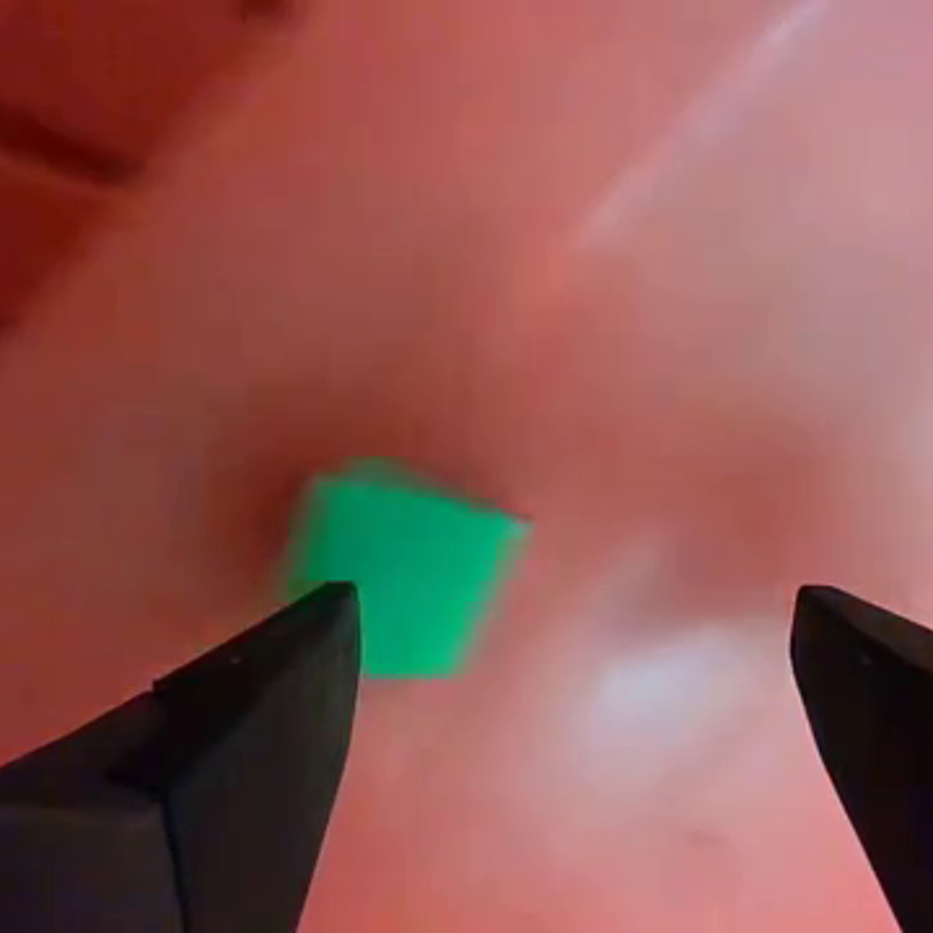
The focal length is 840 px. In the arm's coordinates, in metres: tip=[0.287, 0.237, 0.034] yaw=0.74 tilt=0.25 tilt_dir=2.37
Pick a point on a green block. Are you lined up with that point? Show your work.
Green block: pixel (400, 540)
Going straight down, the gripper lands at: (564, 563)
Offset right in the picture ≈ -0.026 m
Offset up in the picture ≈ 0.007 m
Picture right, in the arm's axes = (cos(yaw), sin(yaw)) = (cos(0.74), sin(0.74)) = (0.738, 0.674)
Picture up, in the arm's axes = (-sin(yaw), cos(yaw)) = (-0.674, 0.738)
Move = offset right · picture right + offset up · picture up = -0.026 · (0.738, 0.674) + 0.007 · (-0.674, 0.738) = (-0.024, -0.012) m
New position = tip + move = (0.287, 0.237) + (-0.024, -0.012) = (0.263, 0.225) m
Distance to move = √((-0.024)² + (-0.012)²) = 0.027 m
Lined up (within 0.02 m)? 0.027 ≥ 0.02, so no
